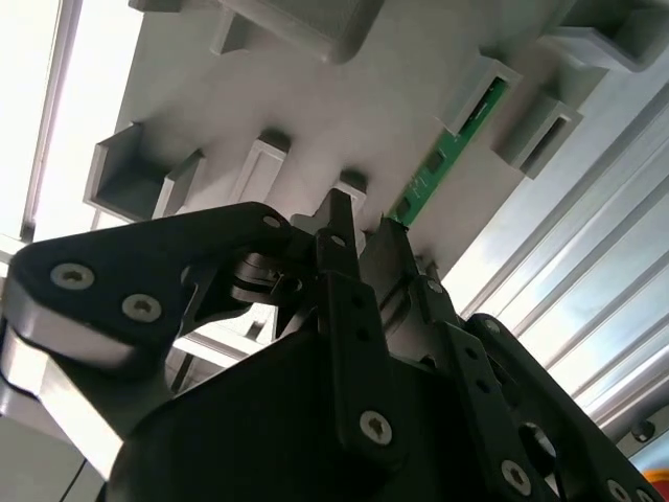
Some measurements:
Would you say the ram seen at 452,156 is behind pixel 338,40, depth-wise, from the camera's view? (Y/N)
Y

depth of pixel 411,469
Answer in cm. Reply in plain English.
Pixel 411,469 lies at roughly 6.8 centimeters from the camera.

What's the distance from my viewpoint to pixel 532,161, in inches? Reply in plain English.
The distance from the camera to pixel 532,161 is 7.8 inches.

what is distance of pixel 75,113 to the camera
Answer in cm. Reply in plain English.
From the viewpoint of this photo, pixel 75,113 is 22.3 centimeters away.

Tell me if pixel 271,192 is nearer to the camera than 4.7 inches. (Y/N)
N

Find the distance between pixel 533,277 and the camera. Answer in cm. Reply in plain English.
Pixel 533,277 lies at roughly 26.6 centimeters from the camera.

